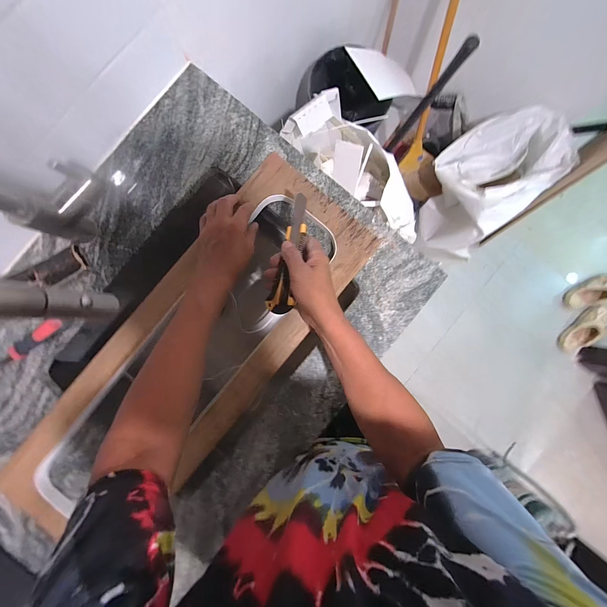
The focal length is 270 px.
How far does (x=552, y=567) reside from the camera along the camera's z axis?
208 mm

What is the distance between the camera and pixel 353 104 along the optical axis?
0.886 metres

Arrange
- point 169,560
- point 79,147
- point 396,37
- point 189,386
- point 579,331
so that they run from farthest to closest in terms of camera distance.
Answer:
1. point 579,331
2. point 396,37
3. point 79,147
4. point 189,386
5. point 169,560

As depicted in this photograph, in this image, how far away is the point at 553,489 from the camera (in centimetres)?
126.2

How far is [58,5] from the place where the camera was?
320 millimetres

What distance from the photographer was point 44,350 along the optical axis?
458mm

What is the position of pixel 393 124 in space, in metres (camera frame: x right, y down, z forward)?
(0.382, -0.760, 1.155)

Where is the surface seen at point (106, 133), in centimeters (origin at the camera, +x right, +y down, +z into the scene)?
(-32.4, -28.0, 44.7)

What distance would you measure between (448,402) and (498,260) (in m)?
0.730

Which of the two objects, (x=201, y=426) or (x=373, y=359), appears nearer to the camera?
(x=373, y=359)

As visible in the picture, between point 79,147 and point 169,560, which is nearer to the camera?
point 169,560

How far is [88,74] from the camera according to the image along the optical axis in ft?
1.259

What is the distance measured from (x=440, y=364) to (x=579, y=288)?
2.525 ft

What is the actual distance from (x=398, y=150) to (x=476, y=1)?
50.0 centimetres

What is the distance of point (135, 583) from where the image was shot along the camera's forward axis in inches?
7.42

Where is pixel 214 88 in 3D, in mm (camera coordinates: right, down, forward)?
(-155, -374, 473)

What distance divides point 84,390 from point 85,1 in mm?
536

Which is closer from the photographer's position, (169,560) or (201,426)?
(169,560)

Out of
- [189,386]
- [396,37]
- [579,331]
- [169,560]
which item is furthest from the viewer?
[579,331]

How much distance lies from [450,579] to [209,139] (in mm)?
619

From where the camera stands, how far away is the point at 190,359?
13.02 inches

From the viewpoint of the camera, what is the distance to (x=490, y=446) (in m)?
1.301

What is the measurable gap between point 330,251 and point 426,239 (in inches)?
36.69
